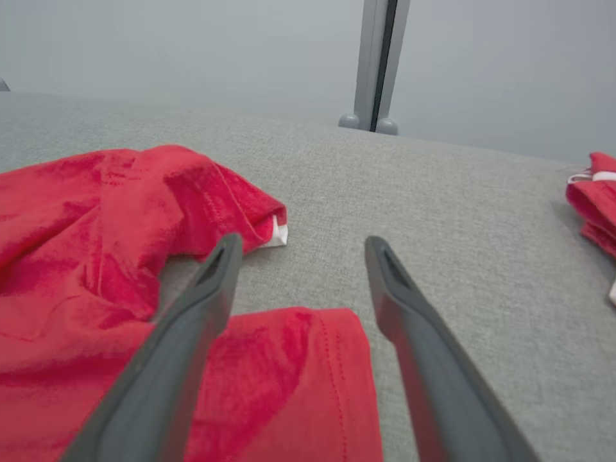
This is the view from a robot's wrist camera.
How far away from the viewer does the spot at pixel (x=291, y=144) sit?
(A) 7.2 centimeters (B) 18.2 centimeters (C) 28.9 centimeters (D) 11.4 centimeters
(C)
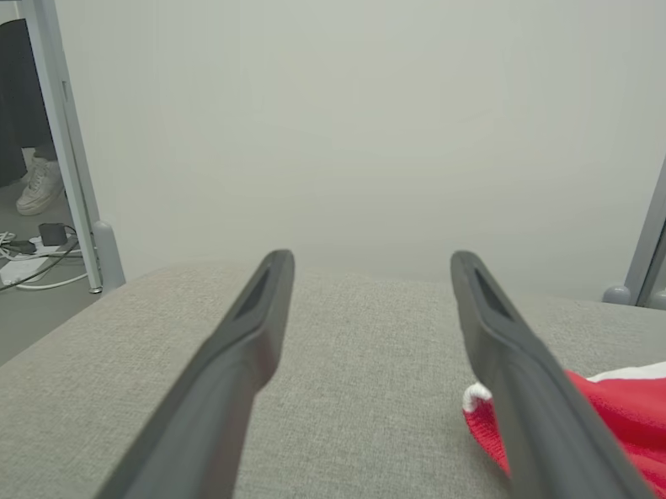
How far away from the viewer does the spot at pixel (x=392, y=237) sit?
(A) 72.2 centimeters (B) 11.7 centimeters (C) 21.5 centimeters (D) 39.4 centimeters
(A)
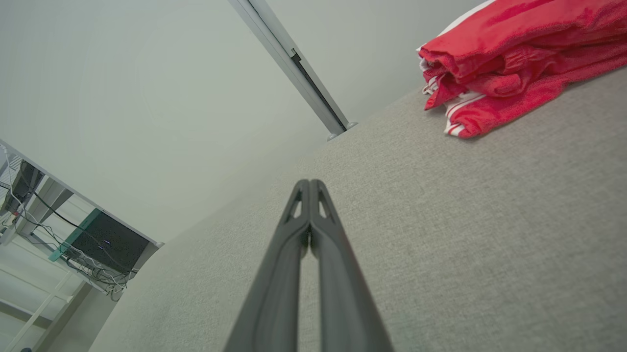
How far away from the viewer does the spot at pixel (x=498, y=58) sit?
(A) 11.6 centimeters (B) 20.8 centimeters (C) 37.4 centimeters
(B)
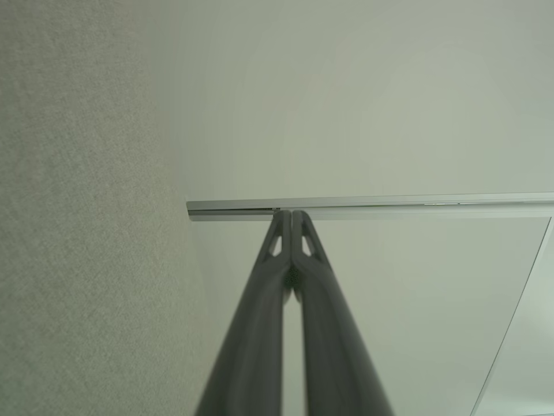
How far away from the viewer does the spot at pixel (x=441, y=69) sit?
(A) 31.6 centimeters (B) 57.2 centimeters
(B)
